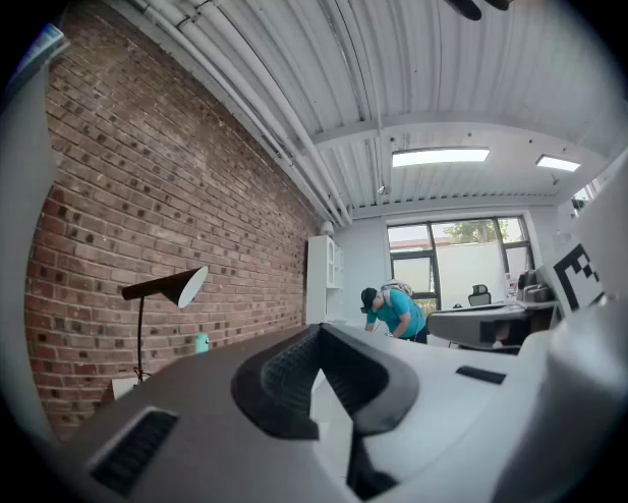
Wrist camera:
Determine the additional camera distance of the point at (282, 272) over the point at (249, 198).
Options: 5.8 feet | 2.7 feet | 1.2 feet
1.2 feet
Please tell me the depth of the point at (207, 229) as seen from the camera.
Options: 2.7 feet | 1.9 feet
2.7 feet
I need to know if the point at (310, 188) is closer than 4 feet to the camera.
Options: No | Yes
No
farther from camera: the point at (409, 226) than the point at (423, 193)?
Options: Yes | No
Yes
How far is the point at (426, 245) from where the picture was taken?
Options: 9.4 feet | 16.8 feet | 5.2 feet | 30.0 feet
9.4 feet
